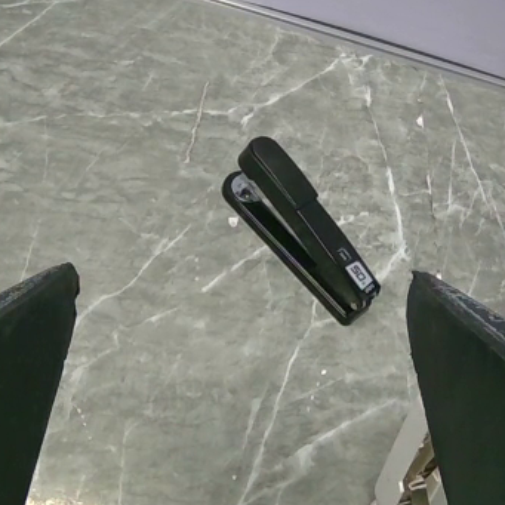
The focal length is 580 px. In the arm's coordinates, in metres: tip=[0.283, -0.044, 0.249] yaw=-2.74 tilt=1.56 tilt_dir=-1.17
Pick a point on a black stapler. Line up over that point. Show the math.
Black stapler: at (302, 228)
Where the gripper would land: (133, 496)
Error right in the picture ≈ 0.091 m
Error up in the picture ≈ 0.179 m
Picture right, in the arm's axes = (cos(yaw), sin(yaw)) = (cos(-2.74), sin(-2.74)) = (-0.920, -0.391)
Picture up, in the arm's axes = (-sin(yaw), cos(yaw)) = (0.391, -0.920)
Move = error right · picture right + error up · picture up = 0.091 · (-0.920, -0.391) + 0.179 · (0.391, -0.920) = (-0.014, -0.200) m
New position = tip + move = (0.283, -0.044) + (-0.014, -0.200) = (0.269, -0.244) m
Distance to move = √((-0.014)² + (-0.200)²) = 0.200 m
Lined up before the move (within 0.02 m)? 0.200 ≥ 0.02, so no
